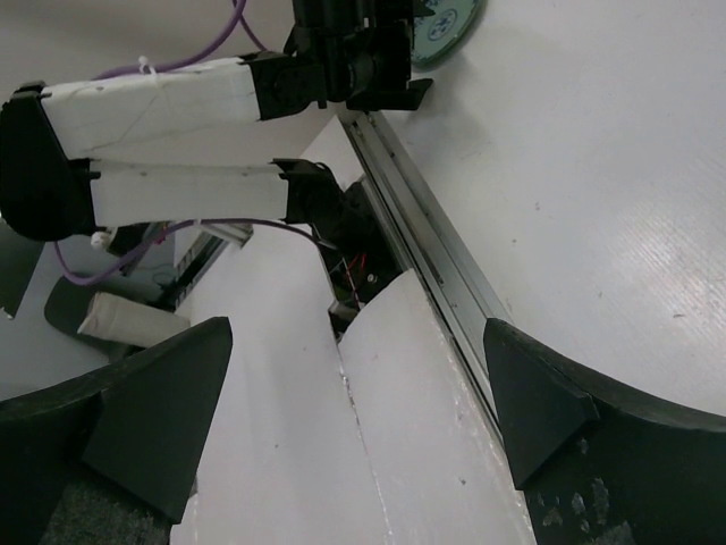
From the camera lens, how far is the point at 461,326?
46.5 cm

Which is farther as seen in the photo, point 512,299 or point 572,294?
point 512,299

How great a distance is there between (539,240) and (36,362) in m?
2.642

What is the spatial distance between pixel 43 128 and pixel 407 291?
376 millimetres

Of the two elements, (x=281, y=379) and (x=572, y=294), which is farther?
(x=281, y=379)

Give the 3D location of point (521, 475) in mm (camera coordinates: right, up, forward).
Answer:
(38, -52, 112)

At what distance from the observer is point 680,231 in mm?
342

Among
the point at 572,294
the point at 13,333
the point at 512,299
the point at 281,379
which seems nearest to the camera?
the point at 572,294

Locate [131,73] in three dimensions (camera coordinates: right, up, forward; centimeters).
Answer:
(-24.1, 19.5, 43.7)

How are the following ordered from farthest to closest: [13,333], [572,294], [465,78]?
[13,333], [465,78], [572,294]

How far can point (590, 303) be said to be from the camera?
14.67 inches

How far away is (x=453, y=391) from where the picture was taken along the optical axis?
0.431 metres

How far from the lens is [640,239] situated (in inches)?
14.22

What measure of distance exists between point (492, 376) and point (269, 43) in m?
0.697

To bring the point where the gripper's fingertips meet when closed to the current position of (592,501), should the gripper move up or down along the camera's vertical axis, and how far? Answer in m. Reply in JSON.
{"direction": "down", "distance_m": 0.021}

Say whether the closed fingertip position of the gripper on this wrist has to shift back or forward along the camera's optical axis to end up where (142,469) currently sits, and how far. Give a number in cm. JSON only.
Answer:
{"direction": "back", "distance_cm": 5.6}

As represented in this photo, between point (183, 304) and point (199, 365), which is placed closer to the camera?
point (199, 365)

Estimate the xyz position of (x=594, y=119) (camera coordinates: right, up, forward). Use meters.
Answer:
(0.216, 0.145, 0.429)

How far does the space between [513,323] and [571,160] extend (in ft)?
0.556

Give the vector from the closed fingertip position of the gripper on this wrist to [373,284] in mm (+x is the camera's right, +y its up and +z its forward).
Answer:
(7, 0, 417)

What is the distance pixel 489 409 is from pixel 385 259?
23.2 cm

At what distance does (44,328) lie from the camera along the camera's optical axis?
7.629ft

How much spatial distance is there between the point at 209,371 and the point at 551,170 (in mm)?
409

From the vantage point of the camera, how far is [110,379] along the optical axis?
3.54 inches

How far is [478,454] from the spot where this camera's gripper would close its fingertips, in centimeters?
29.8

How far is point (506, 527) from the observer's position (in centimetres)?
35.2

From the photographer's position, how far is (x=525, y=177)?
0.466 meters
